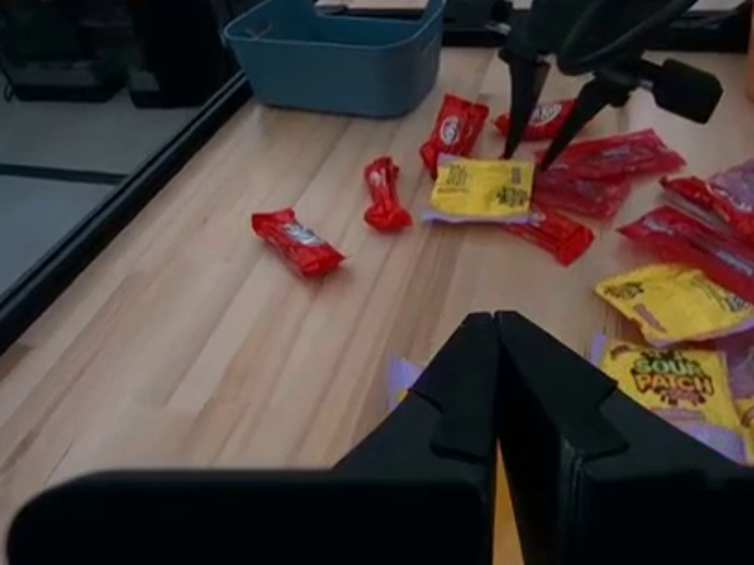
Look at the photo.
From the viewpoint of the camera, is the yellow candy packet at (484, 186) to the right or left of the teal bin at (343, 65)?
right
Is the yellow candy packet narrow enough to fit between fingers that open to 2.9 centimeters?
no
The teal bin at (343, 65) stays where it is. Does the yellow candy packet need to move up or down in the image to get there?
up
